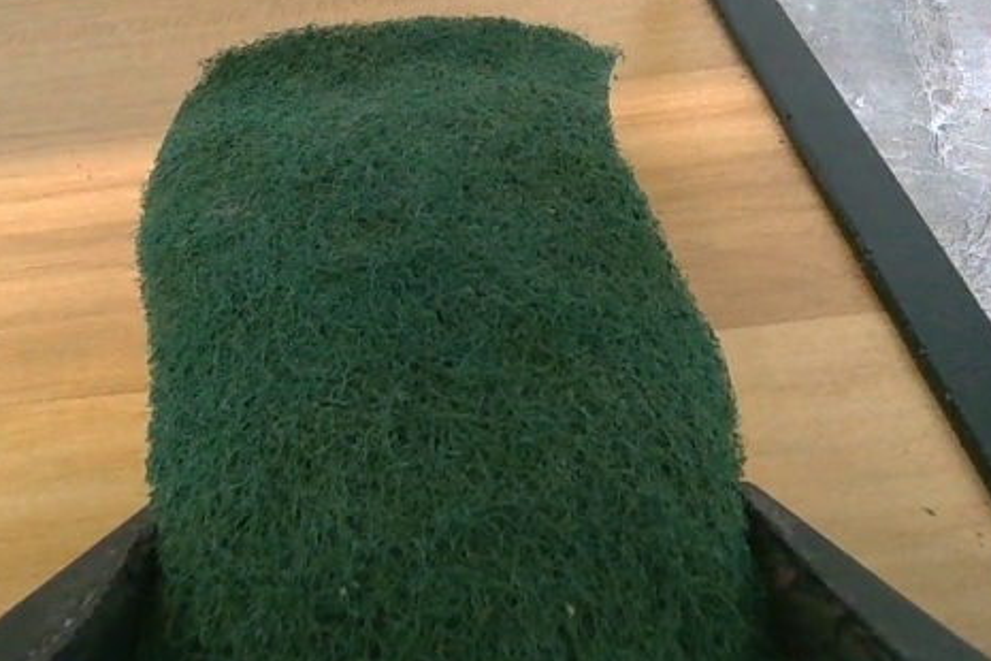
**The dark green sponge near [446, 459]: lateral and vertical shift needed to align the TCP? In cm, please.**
0.2cm left; 1.8cm up

